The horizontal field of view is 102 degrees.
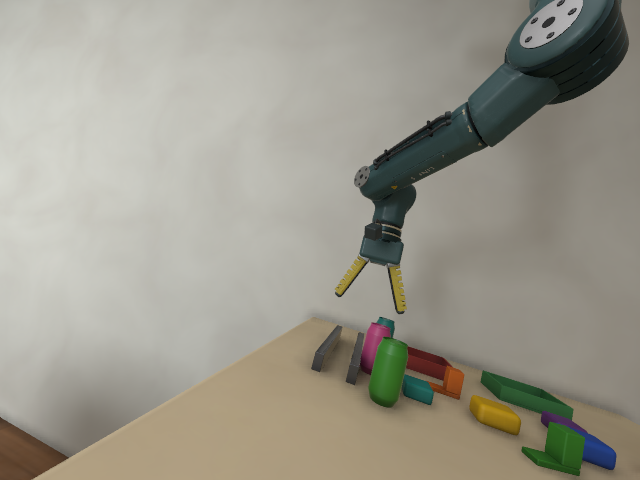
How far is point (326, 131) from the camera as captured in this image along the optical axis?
0.996 metres

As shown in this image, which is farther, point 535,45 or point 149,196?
point 149,196

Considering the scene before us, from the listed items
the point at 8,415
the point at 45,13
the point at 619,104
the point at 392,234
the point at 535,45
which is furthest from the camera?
the point at 45,13

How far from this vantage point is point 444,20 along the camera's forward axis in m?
0.972

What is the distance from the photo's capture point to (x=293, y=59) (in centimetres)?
107.7

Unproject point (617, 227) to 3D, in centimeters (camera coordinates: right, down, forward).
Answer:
(87.4, -3.7, 76.3)

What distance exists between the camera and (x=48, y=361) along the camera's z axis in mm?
1080

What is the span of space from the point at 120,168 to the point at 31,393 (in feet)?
3.293

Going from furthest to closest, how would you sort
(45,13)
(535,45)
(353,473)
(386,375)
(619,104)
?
(45,13), (619,104), (386,375), (535,45), (353,473)

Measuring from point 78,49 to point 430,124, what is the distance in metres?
1.899

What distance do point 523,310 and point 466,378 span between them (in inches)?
12.21

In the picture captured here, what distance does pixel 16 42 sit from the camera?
1.457 metres

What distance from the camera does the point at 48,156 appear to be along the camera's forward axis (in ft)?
4.158

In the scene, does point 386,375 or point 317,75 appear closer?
point 386,375

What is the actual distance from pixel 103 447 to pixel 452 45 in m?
1.319

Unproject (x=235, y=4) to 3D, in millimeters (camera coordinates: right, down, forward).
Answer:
(-386, -1075, 1185)

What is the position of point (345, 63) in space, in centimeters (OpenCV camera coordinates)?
(10.1, -69.7, 102.6)

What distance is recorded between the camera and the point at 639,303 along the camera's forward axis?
0.725 meters

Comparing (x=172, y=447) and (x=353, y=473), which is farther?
(x=353, y=473)

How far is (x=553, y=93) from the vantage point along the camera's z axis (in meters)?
0.300

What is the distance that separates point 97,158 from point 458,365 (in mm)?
1676

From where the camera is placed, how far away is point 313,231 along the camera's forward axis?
94.3 centimetres

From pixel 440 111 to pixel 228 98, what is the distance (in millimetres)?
854
